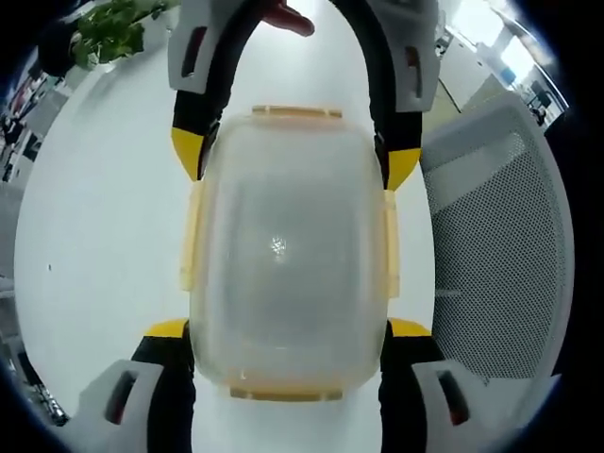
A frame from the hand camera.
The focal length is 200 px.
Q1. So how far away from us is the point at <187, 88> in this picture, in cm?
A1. It's roughly 7.3 cm from the lens.

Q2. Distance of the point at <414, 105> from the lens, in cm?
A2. That's 7.0 cm.

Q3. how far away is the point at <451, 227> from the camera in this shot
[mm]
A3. 192 mm.

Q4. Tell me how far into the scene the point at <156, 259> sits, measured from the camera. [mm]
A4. About 165 mm.

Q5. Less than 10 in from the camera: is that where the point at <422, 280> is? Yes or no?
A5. yes

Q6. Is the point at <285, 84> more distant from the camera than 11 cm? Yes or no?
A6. yes

